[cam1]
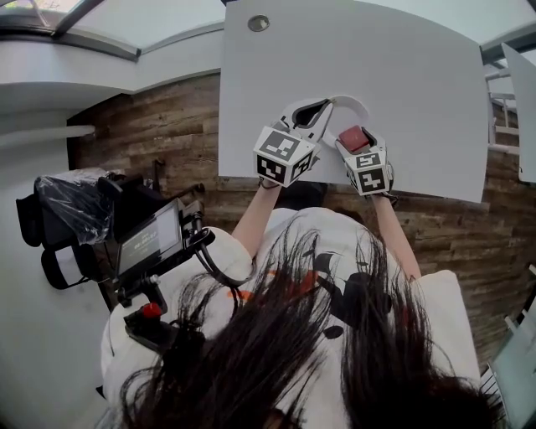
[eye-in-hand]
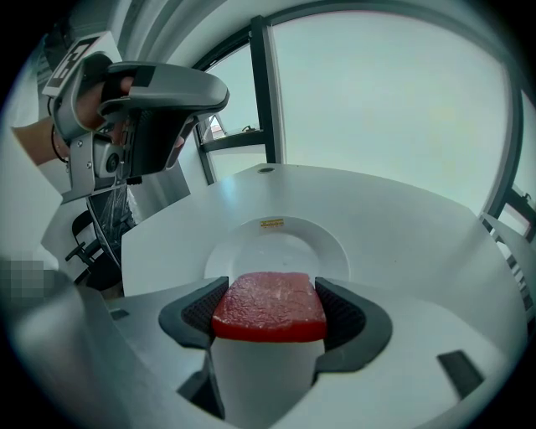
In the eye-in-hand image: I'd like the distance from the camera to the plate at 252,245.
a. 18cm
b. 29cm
a.

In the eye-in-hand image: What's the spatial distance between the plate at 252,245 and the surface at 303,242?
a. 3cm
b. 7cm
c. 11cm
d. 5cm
b.

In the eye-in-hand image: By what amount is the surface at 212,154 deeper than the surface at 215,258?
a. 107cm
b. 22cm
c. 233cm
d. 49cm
a.

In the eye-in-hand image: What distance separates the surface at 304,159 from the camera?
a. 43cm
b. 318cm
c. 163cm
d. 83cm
d.

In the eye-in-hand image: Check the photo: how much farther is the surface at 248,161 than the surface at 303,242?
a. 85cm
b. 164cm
a.

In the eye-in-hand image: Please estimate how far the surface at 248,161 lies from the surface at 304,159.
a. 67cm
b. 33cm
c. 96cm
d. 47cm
d.

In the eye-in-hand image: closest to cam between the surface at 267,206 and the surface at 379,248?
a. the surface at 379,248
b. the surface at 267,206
a.

